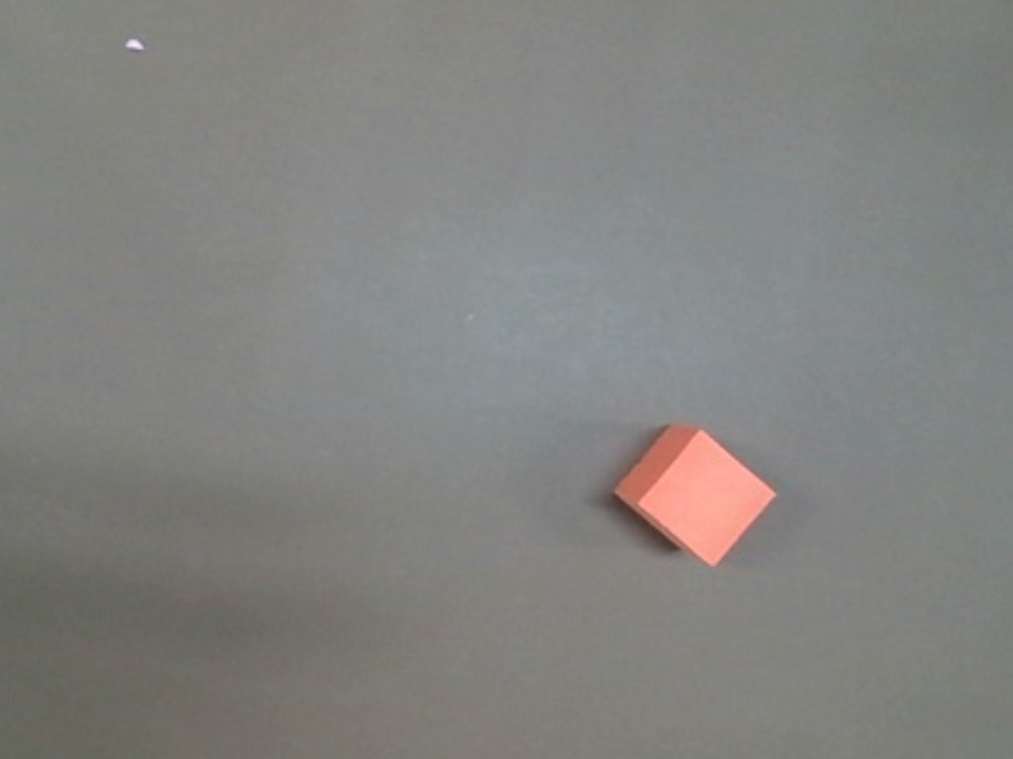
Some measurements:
One statement says the orange block located at (690,488) is right of the image centre; another says it is left. Which should be rejected, the second or the first? The second
Suppose the picture is shown in a mirror. Does the orange block located at (690,488) then appear on the right? No
